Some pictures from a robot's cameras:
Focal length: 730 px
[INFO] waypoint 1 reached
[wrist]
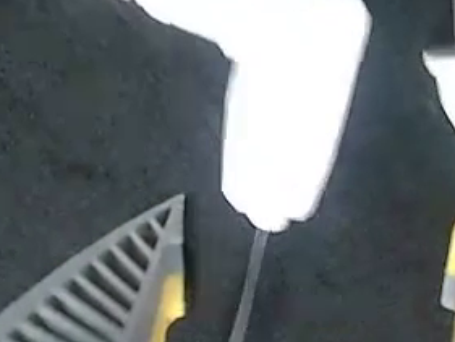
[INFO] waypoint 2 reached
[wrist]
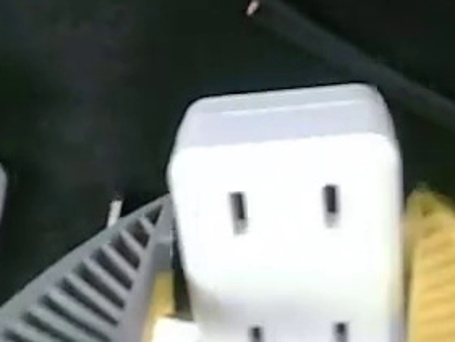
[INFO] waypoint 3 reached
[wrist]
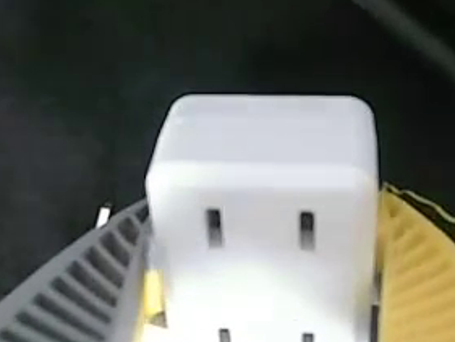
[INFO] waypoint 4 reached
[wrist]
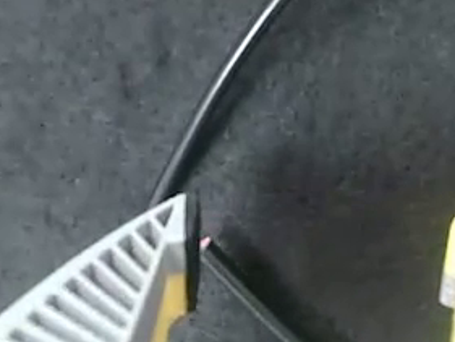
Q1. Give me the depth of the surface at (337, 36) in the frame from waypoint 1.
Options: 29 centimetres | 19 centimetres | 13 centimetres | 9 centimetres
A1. 13 centimetres

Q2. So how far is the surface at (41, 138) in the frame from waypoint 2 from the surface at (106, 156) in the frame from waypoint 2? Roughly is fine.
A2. 1 centimetre.

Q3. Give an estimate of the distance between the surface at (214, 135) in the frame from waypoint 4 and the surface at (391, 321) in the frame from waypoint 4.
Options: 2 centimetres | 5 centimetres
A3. 5 centimetres

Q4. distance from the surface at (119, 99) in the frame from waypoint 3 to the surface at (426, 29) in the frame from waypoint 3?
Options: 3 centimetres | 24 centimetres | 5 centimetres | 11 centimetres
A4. 5 centimetres

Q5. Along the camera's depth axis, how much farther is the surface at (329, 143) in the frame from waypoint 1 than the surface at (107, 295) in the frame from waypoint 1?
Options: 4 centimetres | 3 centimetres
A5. 4 centimetres

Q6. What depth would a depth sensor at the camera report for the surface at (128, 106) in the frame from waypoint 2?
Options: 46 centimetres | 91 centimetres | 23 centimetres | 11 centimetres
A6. 11 centimetres

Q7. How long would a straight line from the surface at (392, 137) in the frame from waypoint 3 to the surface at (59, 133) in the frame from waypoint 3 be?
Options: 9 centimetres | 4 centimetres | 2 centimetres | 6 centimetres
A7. 6 centimetres

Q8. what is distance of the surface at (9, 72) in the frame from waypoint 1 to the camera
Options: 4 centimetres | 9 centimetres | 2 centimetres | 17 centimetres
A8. 17 centimetres

